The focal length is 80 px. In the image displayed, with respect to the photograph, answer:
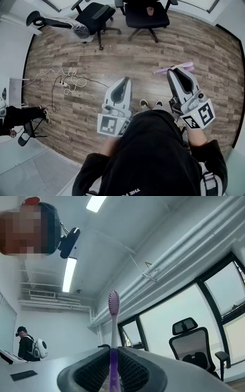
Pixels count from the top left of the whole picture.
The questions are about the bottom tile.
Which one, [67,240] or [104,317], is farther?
[104,317]

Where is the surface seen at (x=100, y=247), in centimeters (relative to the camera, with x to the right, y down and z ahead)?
(-56.6, -126.0, 211.9)

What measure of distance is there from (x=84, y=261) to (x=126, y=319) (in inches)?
88.25

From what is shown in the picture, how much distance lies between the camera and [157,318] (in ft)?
6.454

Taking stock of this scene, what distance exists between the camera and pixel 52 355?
1.715 meters

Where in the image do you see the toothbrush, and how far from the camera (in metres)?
(113, 331), 0.108 metres

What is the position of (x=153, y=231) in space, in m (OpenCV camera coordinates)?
(0.792, -1.559, 1.849)

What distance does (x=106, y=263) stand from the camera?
8.415 ft

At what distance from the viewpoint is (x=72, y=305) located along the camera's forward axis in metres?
2.870

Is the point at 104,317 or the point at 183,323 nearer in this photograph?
the point at 183,323

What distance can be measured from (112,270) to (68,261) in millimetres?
1520

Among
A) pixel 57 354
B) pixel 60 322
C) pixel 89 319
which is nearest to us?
pixel 57 354

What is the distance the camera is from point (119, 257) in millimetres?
2518

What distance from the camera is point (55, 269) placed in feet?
6.906

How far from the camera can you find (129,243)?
7.150ft

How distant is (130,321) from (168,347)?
1330mm

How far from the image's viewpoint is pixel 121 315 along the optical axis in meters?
2.488

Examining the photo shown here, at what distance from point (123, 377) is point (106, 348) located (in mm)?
41
